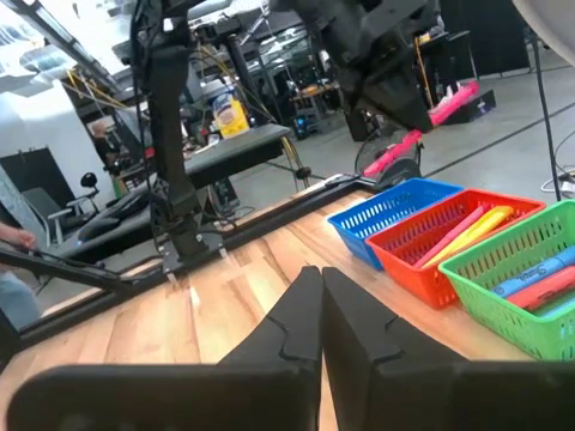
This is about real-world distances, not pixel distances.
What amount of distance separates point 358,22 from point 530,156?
3.071 meters

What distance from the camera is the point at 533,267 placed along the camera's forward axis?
1.142 ft

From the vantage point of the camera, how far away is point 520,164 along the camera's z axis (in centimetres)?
282.1

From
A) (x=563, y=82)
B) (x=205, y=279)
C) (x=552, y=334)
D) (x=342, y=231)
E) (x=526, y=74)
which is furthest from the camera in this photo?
(x=526, y=74)

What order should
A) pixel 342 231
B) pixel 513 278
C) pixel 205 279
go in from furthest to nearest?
pixel 205 279 → pixel 342 231 → pixel 513 278

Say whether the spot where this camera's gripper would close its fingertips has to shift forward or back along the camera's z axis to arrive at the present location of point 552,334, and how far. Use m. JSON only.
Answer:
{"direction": "forward", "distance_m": 0.142}

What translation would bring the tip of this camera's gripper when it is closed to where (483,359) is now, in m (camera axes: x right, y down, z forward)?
(0.143, 0.093, 0.191)

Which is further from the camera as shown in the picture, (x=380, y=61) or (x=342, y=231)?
(x=342, y=231)

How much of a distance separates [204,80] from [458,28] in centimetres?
430.4

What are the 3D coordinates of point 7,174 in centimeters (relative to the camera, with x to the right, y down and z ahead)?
(-344.8, -51.0, 470.7)

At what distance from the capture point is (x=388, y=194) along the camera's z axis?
0.559 metres

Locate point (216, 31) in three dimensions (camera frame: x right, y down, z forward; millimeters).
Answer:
(-226, -584, 1228)

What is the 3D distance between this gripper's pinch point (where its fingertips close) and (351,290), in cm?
2.2

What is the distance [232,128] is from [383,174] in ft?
2.805

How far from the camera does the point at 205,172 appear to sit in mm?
1035

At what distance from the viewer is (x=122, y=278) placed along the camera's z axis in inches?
30.18

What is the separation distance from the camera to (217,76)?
1.428m

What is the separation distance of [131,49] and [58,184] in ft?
16.938

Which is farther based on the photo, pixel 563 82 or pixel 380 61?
pixel 563 82

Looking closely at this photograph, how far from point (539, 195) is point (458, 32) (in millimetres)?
3140

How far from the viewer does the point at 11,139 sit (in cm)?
468.4

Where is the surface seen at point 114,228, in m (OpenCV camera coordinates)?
(-0.494, 0.036, 1.099)

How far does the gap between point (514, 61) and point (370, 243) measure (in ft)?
18.717

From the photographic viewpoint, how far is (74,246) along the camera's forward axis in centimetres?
106.7

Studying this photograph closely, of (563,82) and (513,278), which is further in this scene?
(563,82)

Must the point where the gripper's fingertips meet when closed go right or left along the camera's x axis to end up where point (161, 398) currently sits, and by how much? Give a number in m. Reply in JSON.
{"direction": "left", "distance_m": 0.021}

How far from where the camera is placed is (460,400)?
3.8 cm
